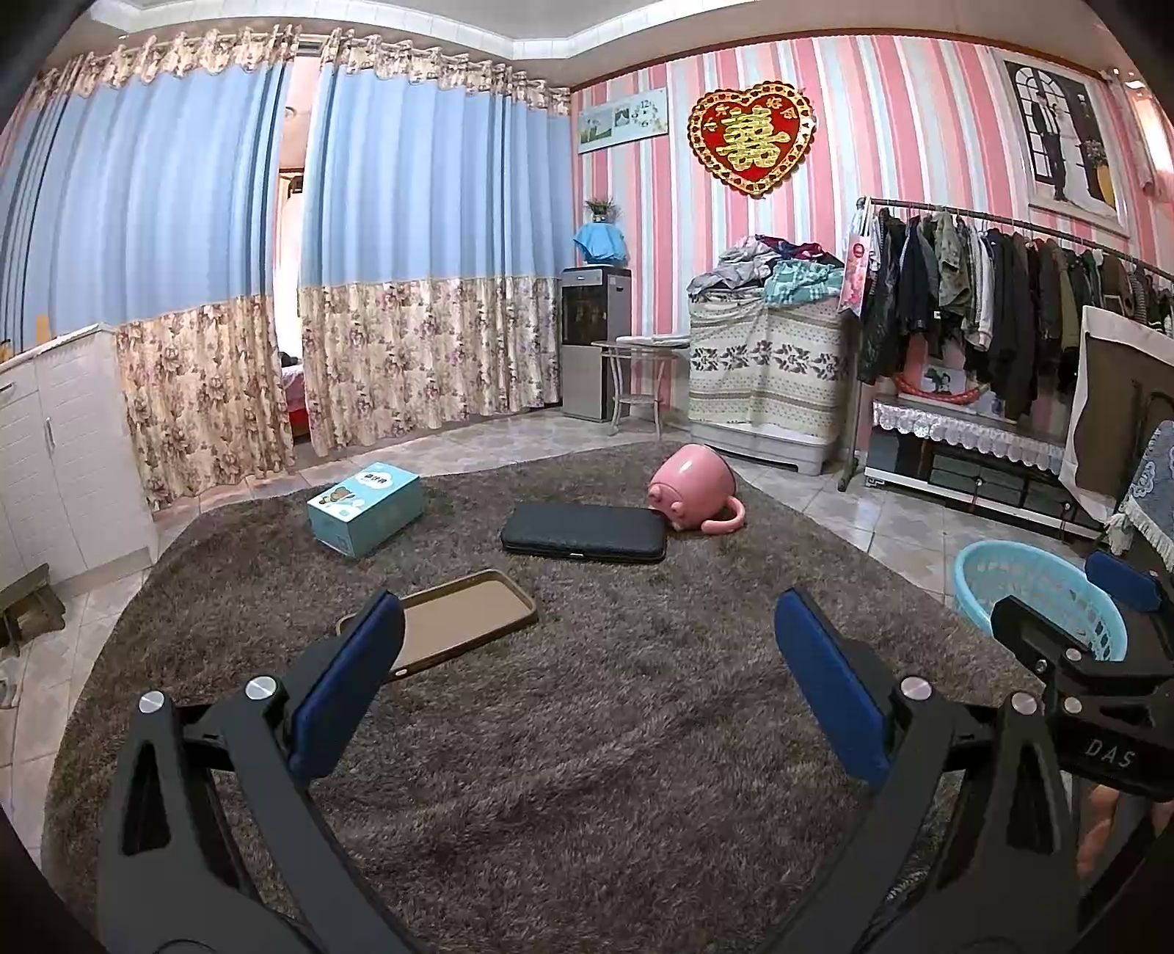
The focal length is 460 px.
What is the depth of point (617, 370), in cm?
284.4
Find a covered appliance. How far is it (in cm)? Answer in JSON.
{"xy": [770, 366], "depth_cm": 197.8}
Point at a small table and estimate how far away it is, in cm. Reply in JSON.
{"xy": [637, 399], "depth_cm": 281.7}
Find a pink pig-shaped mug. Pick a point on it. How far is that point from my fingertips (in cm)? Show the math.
Where the fingertips would meet: pixel (586, 585), depth: about 13.1 cm
Pink pig-shaped mug: pixel (694, 485), depth: about 43.9 cm
Forward = object depth - fingertip depth = 43.9 - 13.1 = 30.8 cm
Right of the fingertips: about 10.6 cm
Down from the fingertips: about -1.7 cm
Distance = sqrt(forward^2 + right^2 + down^2) = sqrt(30.8^2 + 10.6^2 + (-1.7)^2) = 32.6 cm
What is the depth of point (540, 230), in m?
2.838
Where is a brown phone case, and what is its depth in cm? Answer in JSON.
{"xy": [458, 620], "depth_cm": 31.9}
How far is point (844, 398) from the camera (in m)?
1.954
